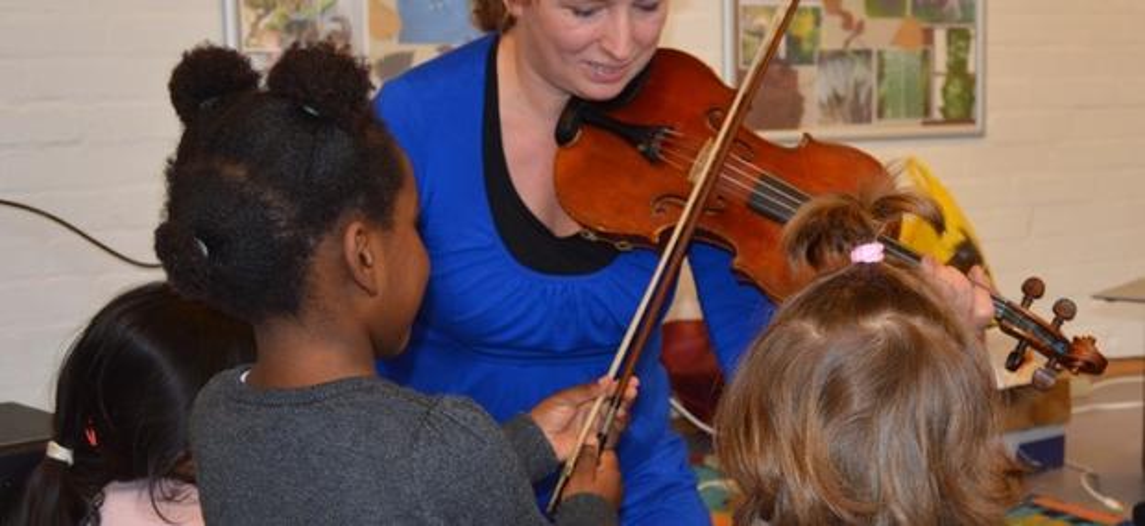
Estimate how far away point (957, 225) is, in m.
3.055
